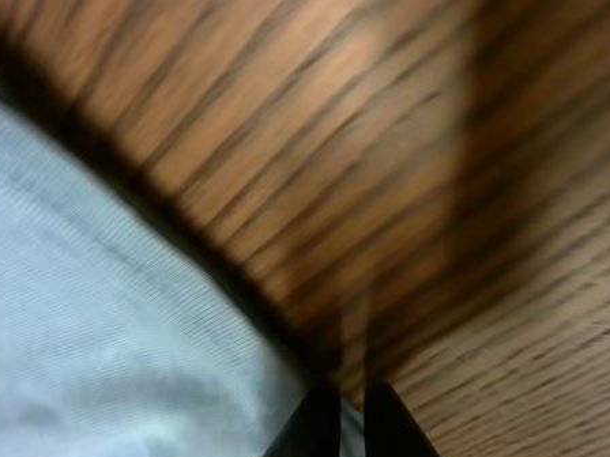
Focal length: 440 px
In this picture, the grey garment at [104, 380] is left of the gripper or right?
left

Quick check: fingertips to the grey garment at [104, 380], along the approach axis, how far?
1.7 centimeters

